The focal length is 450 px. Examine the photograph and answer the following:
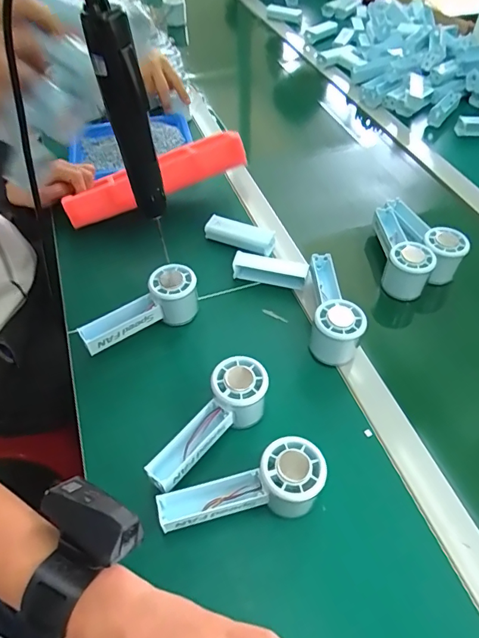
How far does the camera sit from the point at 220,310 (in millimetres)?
604

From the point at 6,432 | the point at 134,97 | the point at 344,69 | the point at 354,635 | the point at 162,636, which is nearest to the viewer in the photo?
the point at 162,636

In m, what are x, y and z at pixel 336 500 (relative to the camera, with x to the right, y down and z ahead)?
(0.095, 0.176, 0.439)

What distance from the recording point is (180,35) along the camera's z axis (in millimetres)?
1333

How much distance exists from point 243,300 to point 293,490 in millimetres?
283

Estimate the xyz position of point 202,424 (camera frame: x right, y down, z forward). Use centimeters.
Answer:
(-3.8, 10.7, 45.5)

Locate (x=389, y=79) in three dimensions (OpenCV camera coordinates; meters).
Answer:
(0.324, -0.517, 0.973)

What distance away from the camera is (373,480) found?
1.489 ft

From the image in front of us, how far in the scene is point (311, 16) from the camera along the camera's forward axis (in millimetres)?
1530

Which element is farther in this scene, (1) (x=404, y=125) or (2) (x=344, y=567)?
(1) (x=404, y=125)

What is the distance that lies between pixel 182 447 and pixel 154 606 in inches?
6.57

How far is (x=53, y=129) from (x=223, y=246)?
0.869 feet

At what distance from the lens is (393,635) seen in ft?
1.219

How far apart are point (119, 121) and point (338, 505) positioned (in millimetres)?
425

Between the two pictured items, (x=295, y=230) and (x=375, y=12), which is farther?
(x=375, y=12)

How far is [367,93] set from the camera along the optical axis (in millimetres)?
955

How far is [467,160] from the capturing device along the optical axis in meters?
0.920

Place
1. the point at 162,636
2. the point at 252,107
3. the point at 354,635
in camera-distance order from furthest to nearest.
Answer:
1. the point at 252,107
2. the point at 354,635
3. the point at 162,636

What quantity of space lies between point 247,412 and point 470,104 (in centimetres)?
90.7

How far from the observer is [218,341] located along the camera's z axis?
0.587 m

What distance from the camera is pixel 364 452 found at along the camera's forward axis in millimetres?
472

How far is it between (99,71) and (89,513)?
1.174 feet

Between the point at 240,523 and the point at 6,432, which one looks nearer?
the point at 240,523
